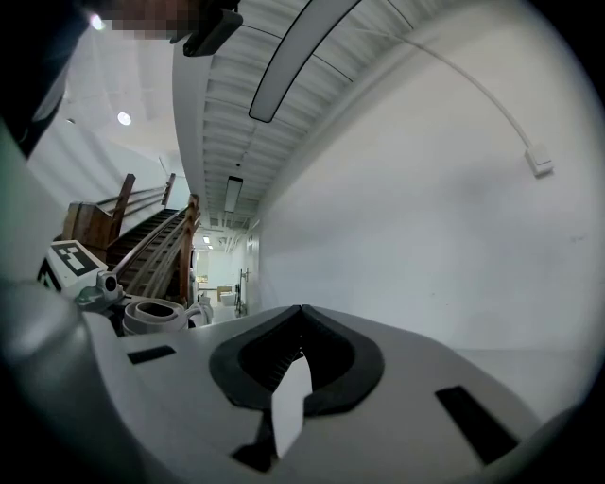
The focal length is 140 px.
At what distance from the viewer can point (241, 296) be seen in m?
3.59

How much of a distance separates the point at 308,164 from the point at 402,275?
1229 mm

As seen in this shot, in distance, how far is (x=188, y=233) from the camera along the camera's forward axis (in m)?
1.95

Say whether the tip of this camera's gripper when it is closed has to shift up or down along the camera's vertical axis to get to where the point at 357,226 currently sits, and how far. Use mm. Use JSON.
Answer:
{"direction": "up", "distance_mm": 130}

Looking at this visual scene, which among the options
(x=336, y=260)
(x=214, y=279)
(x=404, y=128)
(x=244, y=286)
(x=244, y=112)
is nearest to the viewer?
(x=404, y=128)

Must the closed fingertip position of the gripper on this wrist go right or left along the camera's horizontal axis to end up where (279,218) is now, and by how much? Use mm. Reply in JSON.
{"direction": "left", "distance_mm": 301}

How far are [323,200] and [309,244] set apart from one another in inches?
14.63

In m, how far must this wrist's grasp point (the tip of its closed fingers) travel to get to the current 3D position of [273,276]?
1.85

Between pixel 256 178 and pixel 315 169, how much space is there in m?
1.41

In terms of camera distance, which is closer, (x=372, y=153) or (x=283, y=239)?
(x=372, y=153)

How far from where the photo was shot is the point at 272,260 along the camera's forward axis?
193.3cm

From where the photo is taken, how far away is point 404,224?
54.6 centimetres

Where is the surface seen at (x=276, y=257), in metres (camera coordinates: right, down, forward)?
(-0.343, 0.225, 1.824)

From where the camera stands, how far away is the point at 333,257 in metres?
0.93

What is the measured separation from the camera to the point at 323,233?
1.03m

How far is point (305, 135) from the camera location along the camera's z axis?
4.552 ft

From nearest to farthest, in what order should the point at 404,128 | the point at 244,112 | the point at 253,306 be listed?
the point at 404,128 < the point at 244,112 < the point at 253,306

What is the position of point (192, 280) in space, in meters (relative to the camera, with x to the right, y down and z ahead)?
(-2.128, 0.772, 2.303)

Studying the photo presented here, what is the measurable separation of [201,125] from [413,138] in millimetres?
1819

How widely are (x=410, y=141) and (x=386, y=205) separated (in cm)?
33.9

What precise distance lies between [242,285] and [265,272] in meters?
1.88

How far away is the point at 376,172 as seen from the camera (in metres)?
0.67

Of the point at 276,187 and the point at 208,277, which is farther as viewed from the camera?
the point at 208,277

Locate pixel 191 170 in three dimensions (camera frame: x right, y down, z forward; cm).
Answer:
(-151.5, -94.6, 154.1)

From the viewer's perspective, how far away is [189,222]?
1.95 m

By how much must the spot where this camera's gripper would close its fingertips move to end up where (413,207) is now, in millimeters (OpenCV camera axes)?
(473, -191, 403)
